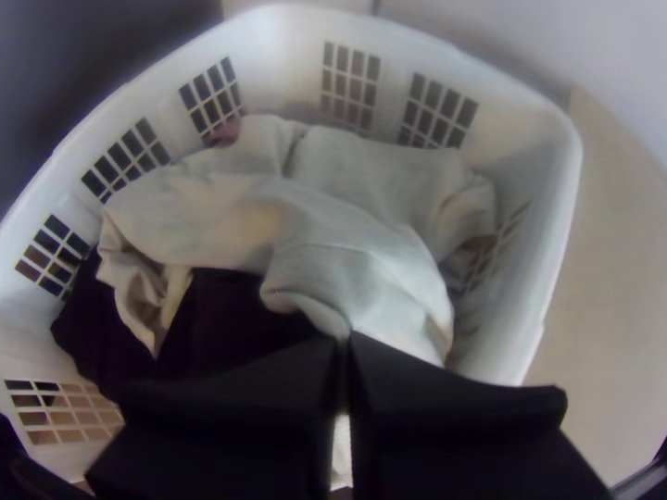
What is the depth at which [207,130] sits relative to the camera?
0.372 metres

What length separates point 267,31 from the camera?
0.335m

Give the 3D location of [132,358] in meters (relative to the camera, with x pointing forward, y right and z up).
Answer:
(0.287, -0.222, -0.118)

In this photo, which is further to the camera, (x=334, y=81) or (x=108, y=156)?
(x=334, y=81)

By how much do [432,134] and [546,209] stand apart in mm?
193

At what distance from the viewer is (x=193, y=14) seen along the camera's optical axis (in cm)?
68.4

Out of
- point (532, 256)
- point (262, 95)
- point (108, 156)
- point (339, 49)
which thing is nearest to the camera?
point (532, 256)

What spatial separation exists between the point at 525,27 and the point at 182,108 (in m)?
0.525

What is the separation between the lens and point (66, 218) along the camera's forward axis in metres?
0.254

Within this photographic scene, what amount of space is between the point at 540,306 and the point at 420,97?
265mm

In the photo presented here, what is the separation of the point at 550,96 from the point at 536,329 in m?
0.491

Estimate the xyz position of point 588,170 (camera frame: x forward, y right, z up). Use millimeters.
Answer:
(223, 239, 76)

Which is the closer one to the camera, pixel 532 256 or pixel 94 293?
pixel 532 256

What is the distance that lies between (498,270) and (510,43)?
44.2cm

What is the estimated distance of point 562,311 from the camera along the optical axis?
167 mm

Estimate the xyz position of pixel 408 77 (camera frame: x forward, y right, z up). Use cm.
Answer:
(31.0, 8.1, 19.2)

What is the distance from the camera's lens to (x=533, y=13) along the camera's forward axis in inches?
12.76

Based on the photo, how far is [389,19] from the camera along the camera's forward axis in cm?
51.4

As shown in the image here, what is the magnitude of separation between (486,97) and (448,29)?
1.032 feet

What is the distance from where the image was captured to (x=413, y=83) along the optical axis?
313mm

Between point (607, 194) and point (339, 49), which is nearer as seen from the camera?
point (607, 194)

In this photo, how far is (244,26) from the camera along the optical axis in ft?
1.036

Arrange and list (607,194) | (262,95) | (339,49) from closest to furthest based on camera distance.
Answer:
(607,194)
(339,49)
(262,95)
